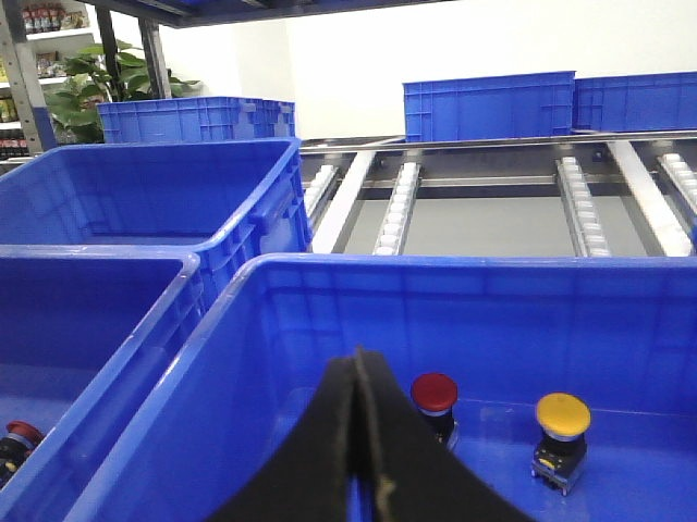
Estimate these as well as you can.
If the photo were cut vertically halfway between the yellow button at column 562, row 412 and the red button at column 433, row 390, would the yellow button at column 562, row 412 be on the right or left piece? right
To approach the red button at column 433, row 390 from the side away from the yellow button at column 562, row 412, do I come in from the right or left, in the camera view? left
